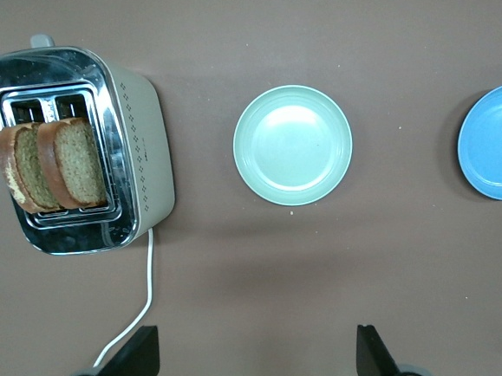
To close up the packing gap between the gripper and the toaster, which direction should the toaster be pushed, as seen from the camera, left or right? right
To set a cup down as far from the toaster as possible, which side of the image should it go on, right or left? right
